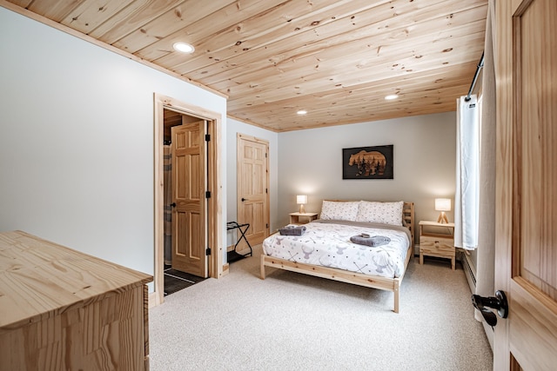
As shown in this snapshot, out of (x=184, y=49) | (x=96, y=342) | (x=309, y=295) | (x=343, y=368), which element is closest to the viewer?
(x=96, y=342)

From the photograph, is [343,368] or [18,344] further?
[343,368]

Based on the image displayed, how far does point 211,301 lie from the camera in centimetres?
274

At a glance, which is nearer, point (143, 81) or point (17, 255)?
point (17, 255)

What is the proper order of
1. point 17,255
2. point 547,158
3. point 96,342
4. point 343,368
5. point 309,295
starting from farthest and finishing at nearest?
point 309,295, point 343,368, point 17,255, point 96,342, point 547,158

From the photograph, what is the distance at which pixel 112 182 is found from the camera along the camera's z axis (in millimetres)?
2281

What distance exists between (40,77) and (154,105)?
2.87 ft

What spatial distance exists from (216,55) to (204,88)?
829 mm

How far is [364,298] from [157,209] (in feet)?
7.93

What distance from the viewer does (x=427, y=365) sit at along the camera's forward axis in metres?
1.76

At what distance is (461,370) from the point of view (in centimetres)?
170

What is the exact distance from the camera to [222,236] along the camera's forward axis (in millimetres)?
3447

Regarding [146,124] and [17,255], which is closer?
[17,255]

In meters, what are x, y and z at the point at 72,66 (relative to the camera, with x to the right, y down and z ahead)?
(-1.64, -0.95, 2.03)

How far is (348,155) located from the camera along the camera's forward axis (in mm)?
5035

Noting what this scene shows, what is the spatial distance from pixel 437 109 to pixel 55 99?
4.78m

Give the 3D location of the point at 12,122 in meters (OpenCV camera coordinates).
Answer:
(-1.81, -0.43, 1.74)

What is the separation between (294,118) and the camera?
4.75m

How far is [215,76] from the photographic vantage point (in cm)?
287

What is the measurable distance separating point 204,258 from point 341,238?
1821 millimetres

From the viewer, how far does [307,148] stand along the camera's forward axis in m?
5.55

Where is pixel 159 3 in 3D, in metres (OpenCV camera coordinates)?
(-0.81, -1.23, 1.73)

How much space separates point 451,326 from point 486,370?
1.82 ft
